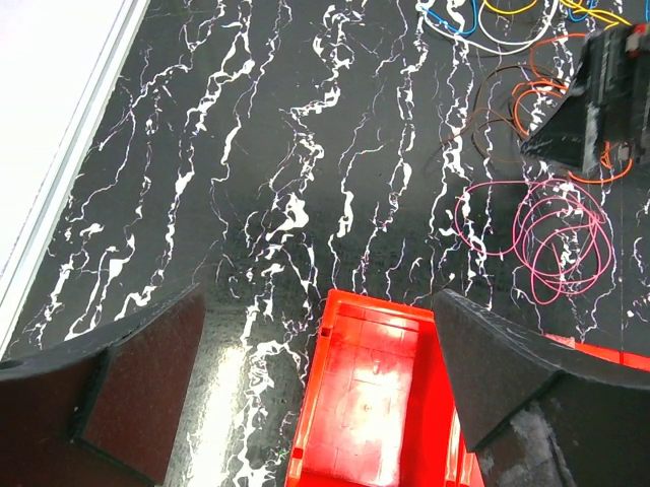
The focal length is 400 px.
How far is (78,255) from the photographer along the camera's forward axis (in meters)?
0.394

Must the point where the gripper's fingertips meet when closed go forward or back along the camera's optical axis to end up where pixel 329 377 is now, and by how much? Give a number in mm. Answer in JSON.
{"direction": "forward", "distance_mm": 222}

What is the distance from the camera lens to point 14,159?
0.403m

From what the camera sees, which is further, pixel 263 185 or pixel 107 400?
pixel 263 185

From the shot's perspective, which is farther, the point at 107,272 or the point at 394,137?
the point at 394,137

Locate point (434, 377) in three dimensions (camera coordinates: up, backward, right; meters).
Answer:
(-0.123, -0.370, 0.101)

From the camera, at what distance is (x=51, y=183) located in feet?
1.352

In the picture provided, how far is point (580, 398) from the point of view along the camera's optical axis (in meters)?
0.067

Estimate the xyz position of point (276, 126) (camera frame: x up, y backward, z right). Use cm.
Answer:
(13.6, -44.4, -5.6)

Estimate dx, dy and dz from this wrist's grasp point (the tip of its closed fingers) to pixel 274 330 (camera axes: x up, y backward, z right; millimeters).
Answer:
(-61, -234, -48)

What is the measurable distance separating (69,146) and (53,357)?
1.417 ft

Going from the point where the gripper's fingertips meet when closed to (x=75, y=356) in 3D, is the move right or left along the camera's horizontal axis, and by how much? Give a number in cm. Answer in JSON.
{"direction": "left", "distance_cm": 4.9}

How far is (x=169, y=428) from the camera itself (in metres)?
0.114

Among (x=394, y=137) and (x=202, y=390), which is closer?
(x=202, y=390)

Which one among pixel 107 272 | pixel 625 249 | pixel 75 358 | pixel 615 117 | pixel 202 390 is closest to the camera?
pixel 75 358

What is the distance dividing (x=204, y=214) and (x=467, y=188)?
28.5 centimetres

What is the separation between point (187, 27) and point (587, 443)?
55.1 centimetres

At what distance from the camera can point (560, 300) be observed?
0.405 meters

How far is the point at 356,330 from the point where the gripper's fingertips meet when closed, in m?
0.245

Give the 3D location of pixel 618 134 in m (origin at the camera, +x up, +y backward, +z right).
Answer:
(0.088, -0.303, 0.226)

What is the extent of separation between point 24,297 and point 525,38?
640 millimetres

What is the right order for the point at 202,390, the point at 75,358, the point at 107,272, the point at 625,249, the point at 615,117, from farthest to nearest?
the point at 625,249 > the point at 107,272 > the point at 202,390 > the point at 615,117 > the point at 75,358

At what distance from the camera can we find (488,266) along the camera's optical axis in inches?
16.20

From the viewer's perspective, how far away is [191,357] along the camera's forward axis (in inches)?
5.21

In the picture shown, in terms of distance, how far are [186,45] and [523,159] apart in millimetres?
417

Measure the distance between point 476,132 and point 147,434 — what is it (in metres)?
0.455

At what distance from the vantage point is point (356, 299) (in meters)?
0.315
